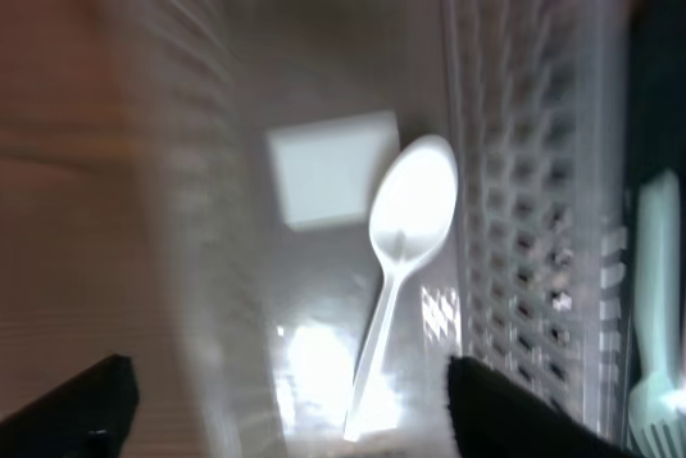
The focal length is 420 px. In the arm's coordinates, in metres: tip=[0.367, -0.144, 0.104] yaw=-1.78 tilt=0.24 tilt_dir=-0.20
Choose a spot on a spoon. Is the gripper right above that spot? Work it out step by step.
Spoon: at (416, 199)
Where the gripper would land: (284, 247)
Error right in the picture ≈ 0.064 m
Error up in the picture ≈ 0.026 m
Picture right, in the arm's axes = (cos(yaw), sin(yaw)) = (cos(-1.78), sin(-1.78)) = (-0.208, -0.978)
Picture up, in the arm's axes = (-sin(yaw), cos(yaw)) = (0.978, -0.208)
Move = error right × picture right + error up × picture up = 0.064 × (-0.208, -0.978) + 0.026 × (0.978, -0.208) = (0.012, -0.068) m
New position = tip + move = (0.367, -0.144) + (0.012, -0.068) = (0.379, -0.212) m
Distance to move = √(0.012² + (-0.068)²) = 0.069 m
Lined up (within 0.02 m)? 0.069 ≥ 0.02, so no
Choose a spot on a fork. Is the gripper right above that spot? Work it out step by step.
Fork: at (660, 425)
Where the gripper would land: (284, 247)
Error right in the picture ≈ 0.201 m
Error up in the picture ≈ -0.090 m
Picture right, in the arm's axes = (cos(yaw), sin(yaw)) = (cos(-1.78), sin(-1.78)) = (-0.208, -0.978)
Picture up, in the arm's axes = (-sin(yaw), cos(yaw)) = (0.978, -0.208)
Move = error right × picture right + error up × picture up = 0.201 × (-0.208, -0.978) + (-0.090) × (0.978, -0.208) = (-0.130, -0.178) m
New position = tip + move = (0.367, -0.144) + (-0.130, -0.178) = (0.237, -0.322) m
Distance to move = √((-0.130)² + (-0.178)²) = 0.220 m
Lined up (within 0.02 m)? 0.220 ≥ 0.02, so no
